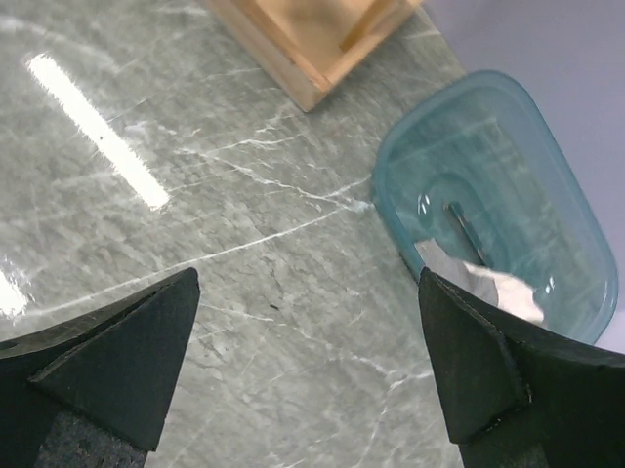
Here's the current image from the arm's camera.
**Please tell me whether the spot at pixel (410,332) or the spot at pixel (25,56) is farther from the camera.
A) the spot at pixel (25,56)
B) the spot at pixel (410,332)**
B)

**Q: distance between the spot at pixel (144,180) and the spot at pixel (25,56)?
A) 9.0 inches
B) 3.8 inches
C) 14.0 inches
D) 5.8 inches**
D)

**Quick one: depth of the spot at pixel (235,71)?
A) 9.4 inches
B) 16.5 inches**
B)

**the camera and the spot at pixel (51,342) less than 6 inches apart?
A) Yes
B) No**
A)

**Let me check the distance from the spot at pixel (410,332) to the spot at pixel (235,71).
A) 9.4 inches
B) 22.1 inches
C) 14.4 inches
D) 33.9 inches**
C)

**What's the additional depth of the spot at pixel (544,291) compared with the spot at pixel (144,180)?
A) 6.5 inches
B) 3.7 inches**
A)

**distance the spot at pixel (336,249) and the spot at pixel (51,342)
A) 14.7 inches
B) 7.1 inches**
A)

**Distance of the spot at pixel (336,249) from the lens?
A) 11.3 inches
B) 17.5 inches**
B)

